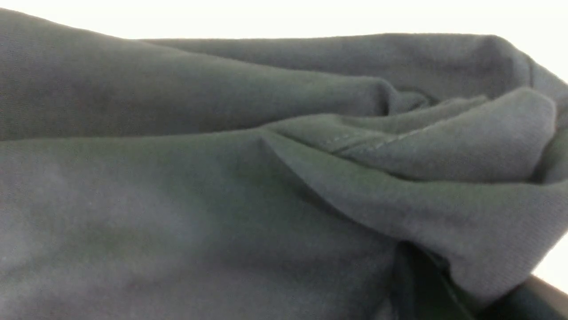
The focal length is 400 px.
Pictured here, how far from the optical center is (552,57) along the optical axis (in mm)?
141
